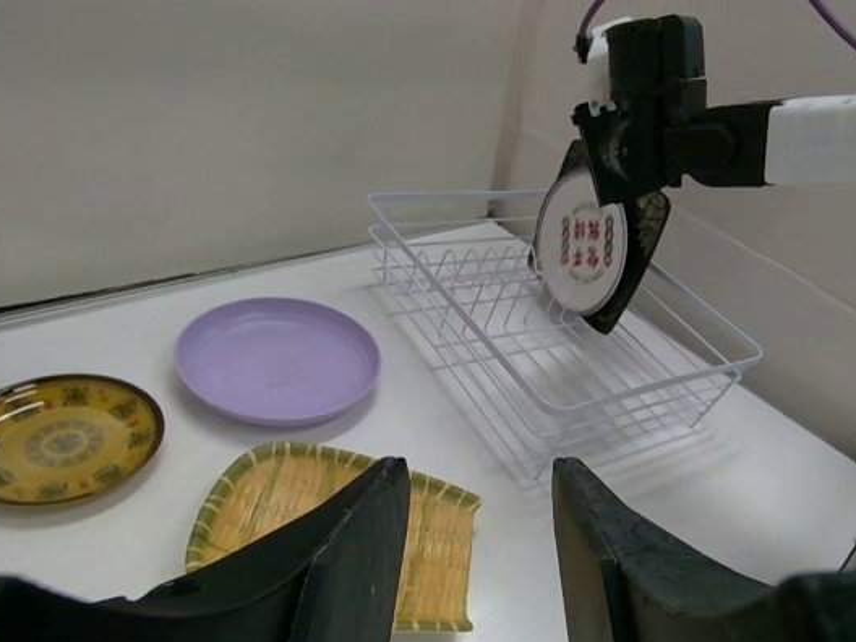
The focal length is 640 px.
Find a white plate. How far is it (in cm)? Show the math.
Pixel: (582, 234)
Opposite edges: (581, 171), (581, 313)
Apparent size = 313 - 171 = 142 px
Actual size ≈ 17.7 cm
Depth = focal length × actual size / apparent size = 640 × 17.7 / 142 = 79.8 cm
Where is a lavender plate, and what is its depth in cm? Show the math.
Pixel: (273, 360)
Opposite edges: (175, 362), (380, 362)
Apparent size = 380 - 175 = 205 px
Actual size ≈ 19.5 cm
Depth = focal length × actual size / apparent size = 640 × 19.5 / 205 = 60.9 cm
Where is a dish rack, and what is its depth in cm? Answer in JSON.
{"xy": [553, 388], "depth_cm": 74.2}
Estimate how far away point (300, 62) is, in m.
0.711
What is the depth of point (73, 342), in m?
0.609
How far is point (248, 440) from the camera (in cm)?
57.0
